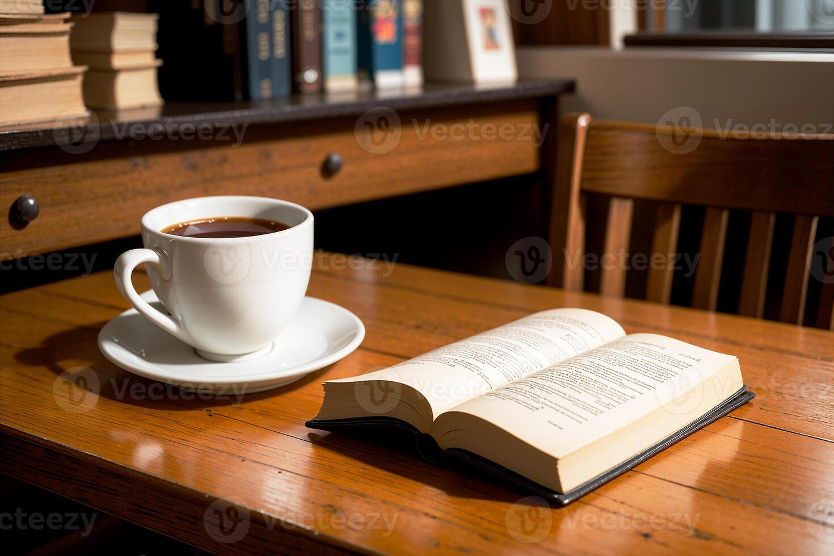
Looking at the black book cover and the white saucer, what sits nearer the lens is the black book cover.
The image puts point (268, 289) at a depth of 69.3 centimeters.
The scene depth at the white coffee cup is 67.6 centimeters.
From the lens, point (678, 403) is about 63.5 centimeters away.
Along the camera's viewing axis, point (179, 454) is 62.9 centimeters out.
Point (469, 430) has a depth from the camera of 60.2 centimeters.
